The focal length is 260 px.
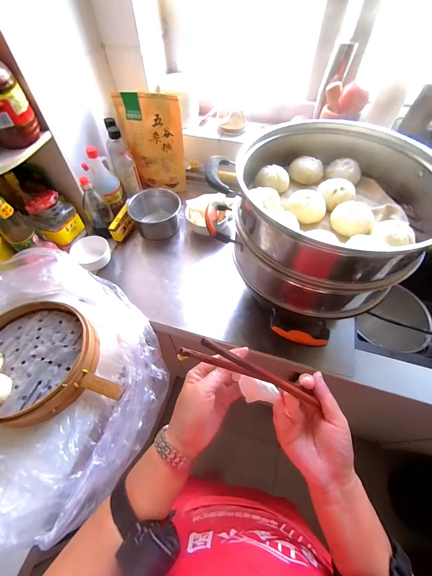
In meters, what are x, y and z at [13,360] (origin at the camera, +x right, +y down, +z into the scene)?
(-0.426, 0.152, 0.537)

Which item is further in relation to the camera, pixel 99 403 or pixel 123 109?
pixel 123 109

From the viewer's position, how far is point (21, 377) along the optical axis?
1.681 ft

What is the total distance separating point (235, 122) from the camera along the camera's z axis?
813 mm

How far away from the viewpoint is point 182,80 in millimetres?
842

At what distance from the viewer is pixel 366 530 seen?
0.841 ft

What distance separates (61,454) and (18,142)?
0.617 m

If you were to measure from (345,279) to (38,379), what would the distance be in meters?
0.617

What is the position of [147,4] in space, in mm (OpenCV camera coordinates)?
(-181, -754, 681)

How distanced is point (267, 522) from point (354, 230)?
17.65 inches

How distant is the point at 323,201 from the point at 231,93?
25.95 inches

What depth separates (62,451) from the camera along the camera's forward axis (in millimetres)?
459

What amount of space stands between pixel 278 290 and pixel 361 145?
310mm

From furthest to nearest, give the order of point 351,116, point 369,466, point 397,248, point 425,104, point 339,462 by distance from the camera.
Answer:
point 369,466 → point 351,116 → point 425,104 → point 397,248 → point 339,462

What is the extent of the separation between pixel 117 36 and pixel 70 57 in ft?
0.726

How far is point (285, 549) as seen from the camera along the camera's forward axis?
263 mm

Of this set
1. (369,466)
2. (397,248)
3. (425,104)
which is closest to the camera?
(397,248)

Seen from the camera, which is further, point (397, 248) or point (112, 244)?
point (112, 244)

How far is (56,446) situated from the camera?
1.581 feet

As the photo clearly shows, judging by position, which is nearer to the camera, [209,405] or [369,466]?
[209,405]

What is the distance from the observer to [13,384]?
0.501m

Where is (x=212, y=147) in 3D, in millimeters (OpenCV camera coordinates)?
(-15, -592, 1074)

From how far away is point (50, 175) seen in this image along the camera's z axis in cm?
66.6
